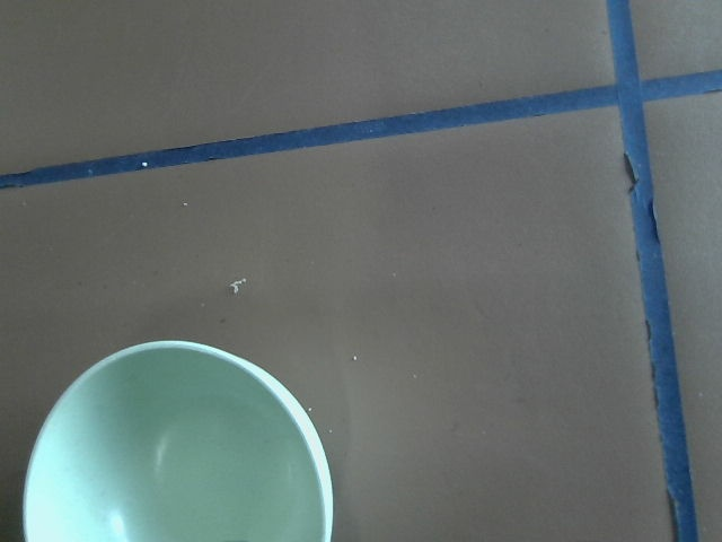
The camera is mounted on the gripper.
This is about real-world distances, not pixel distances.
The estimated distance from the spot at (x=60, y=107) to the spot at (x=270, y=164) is 13.9 cm.
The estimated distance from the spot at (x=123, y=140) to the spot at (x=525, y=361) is 24.7 cm.
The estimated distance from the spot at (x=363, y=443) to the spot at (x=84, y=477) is 12.9 cm.
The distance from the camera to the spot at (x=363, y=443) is 25.4 cm.
